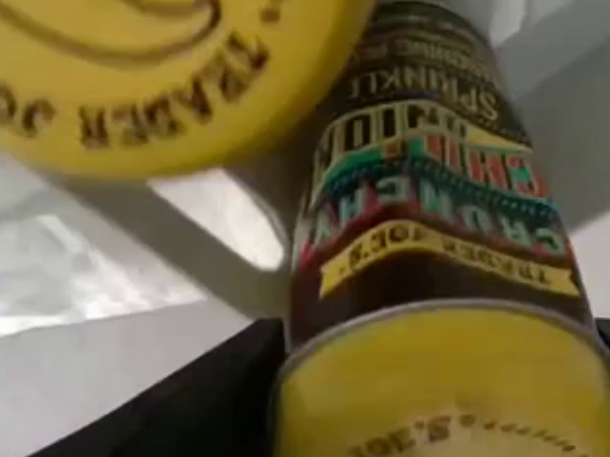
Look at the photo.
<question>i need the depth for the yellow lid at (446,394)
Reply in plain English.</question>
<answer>The yellow lid at (446,394) sits about 70 millimeters away.</answer>
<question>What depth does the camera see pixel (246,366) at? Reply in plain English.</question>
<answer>Maybe 85 millimeters.</answer>
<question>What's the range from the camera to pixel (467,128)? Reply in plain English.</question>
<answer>About 104 millimeters.</answer>
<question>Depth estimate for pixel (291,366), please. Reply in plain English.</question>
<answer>It's roughly 83 millimeters from the lens.</answer>
